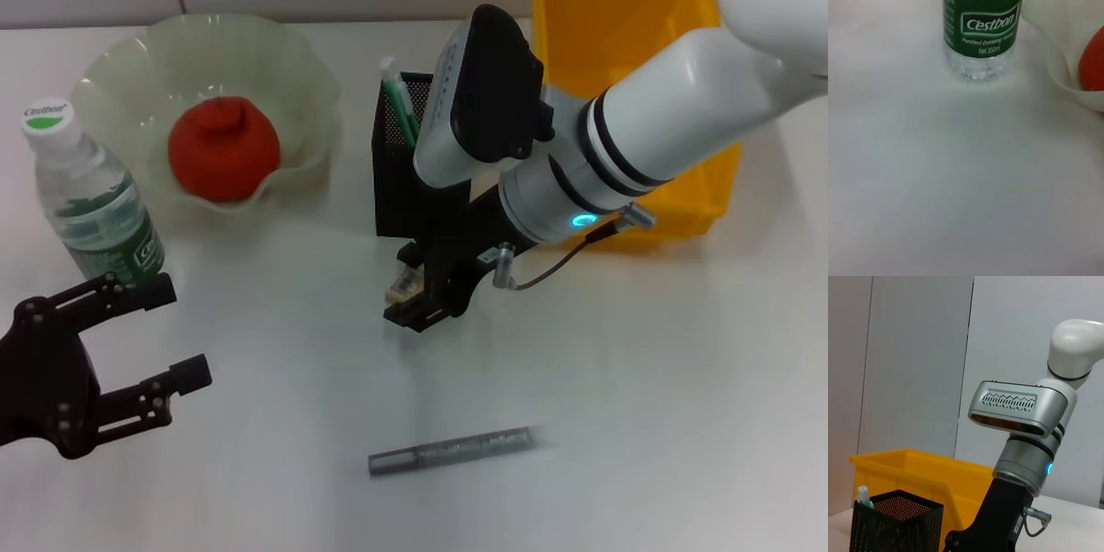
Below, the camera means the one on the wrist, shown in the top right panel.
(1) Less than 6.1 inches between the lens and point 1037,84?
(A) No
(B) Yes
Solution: A
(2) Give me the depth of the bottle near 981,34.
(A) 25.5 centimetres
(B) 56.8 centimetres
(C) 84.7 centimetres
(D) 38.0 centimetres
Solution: A
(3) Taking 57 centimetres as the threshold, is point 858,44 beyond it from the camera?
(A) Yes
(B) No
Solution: B
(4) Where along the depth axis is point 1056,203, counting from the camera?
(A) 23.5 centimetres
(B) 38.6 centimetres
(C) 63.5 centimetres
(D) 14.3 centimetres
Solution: A
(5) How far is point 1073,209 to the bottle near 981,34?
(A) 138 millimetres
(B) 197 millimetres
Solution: A
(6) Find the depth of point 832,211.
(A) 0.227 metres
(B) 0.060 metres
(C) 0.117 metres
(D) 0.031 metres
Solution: A
